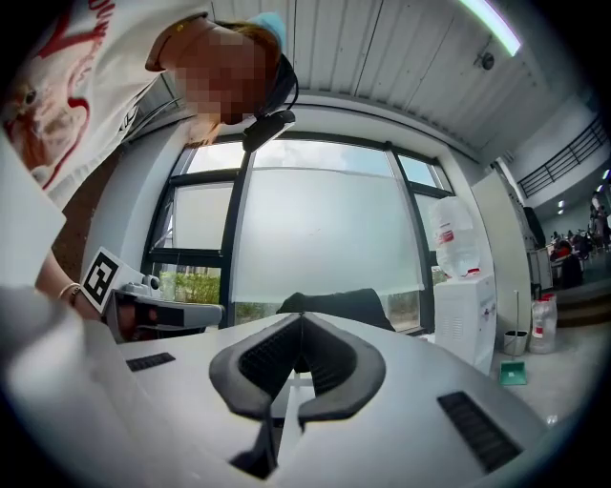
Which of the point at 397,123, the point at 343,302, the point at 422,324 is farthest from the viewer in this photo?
the point at 397,123

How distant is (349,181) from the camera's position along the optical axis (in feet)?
4.48

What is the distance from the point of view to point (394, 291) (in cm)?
109.5

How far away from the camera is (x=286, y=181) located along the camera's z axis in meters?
1.32

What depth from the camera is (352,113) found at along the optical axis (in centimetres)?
124.2

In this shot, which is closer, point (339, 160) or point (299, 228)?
point (299, 228)

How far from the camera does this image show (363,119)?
127.5cm

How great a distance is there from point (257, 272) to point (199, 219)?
0.79 m

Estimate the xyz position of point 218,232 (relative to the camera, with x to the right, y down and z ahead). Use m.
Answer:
(-0.753, -0.088, 1.177)

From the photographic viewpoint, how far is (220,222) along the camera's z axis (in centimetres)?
120.4

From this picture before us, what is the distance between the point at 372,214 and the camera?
4.191ft

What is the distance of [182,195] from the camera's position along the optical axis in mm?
1270

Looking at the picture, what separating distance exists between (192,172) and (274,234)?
1162 millimetres

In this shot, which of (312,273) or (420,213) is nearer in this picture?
(312,273)

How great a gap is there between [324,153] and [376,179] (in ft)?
2.12

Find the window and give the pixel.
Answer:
(324, 230)

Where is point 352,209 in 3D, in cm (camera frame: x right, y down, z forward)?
(46.2, -30.4, 127.8)

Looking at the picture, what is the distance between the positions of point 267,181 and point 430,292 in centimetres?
182.4
